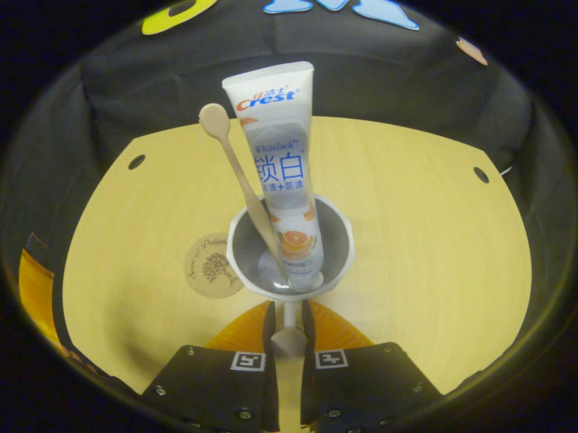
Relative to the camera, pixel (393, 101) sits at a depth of 345 millimeters.
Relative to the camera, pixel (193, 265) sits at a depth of 208 millimeters.
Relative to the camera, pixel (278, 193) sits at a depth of 96 millimeters.
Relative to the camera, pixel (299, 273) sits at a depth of 124 millimeters.
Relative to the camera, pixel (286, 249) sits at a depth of 115 millimeters.
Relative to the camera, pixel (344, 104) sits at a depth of 394 millimeters.
